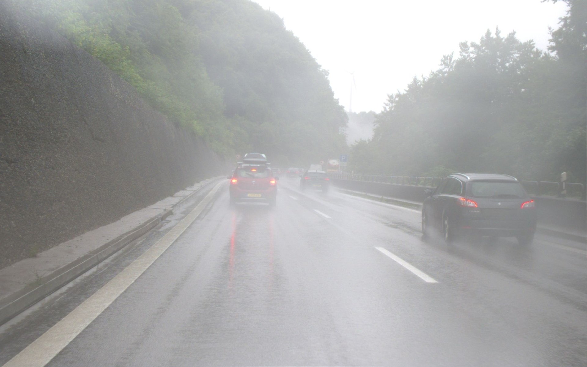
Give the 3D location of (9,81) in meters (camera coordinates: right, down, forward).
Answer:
(-4.26, -1.47, 15.83)

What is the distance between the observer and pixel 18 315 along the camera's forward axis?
32.7 ft

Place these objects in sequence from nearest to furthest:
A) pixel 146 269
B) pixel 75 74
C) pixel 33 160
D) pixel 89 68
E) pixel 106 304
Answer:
pixel 106 304 → pixel 146 269 → pixel 33 160 → pixel 75 74 → pixel 89 68

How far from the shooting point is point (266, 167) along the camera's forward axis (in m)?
37.3

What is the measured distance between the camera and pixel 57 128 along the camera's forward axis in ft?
61.0

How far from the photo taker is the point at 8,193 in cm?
1402

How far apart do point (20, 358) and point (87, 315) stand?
7.43 feet

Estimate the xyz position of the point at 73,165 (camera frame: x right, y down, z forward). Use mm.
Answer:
(-3963, -254, 19005)

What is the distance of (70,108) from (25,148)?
5238 mm

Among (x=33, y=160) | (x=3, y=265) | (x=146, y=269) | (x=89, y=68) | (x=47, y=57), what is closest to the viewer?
(x=3, y=265)

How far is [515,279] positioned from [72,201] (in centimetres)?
835

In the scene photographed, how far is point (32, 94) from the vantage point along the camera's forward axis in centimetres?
1722

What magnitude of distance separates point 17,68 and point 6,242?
4529 millimetres

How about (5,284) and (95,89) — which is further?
(95,89)

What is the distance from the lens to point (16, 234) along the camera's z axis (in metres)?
13.8

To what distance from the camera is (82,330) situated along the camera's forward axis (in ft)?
31.6

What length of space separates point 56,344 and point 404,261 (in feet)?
29.8

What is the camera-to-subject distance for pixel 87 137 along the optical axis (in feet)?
72.0

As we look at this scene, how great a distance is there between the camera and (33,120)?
16.7 m

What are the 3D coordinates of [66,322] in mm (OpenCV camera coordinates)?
(-2149, 1347, 9983)

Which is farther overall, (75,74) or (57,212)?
(75,74)

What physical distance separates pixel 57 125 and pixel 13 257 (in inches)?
233

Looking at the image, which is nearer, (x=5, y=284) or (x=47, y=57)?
(x=5, y=284)
